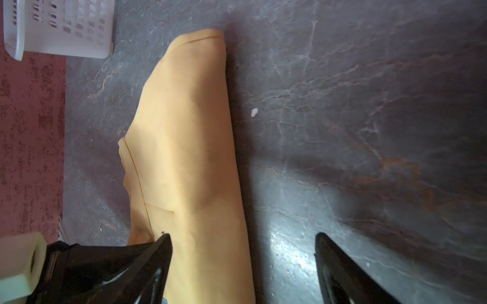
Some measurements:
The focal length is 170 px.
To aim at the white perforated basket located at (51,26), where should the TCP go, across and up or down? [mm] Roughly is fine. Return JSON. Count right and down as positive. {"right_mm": -253, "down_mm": -122}
